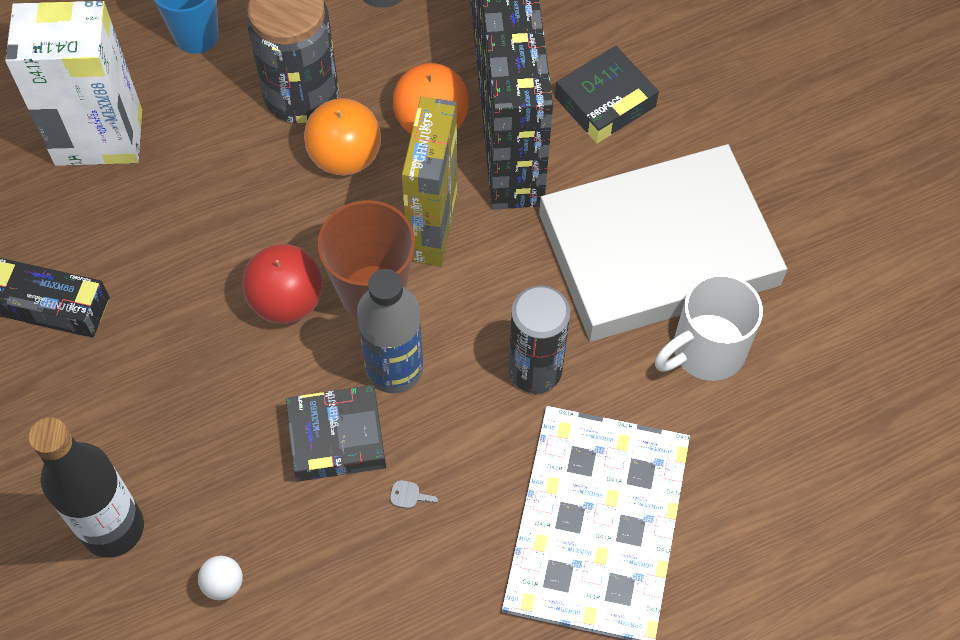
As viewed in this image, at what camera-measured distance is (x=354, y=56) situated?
1.607 metres

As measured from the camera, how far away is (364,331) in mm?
1328

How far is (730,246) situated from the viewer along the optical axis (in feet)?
4.798

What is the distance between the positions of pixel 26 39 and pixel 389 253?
400 mm

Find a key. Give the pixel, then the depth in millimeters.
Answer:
[408,495], 1381 millimeters

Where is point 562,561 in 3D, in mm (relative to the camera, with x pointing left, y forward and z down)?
(-76, 1346, 222)

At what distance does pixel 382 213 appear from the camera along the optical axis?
1413mm

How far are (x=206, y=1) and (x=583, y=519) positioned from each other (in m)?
0.665

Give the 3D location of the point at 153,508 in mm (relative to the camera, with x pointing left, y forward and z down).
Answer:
(306, 1378, 177)

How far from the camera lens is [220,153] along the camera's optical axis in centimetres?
155.1

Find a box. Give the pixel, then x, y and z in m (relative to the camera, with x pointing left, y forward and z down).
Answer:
(335, 433), at (0.136, 1.382, 0.107)

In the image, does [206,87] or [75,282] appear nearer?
[75,282]

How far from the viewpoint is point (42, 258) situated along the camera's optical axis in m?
1.494

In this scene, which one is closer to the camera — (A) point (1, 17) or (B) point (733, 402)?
(B) point (733, 402)

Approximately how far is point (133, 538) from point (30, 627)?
119 millimetres

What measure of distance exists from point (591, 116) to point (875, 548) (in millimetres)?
524

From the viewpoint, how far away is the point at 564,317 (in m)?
1.319

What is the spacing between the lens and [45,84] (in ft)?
4.637
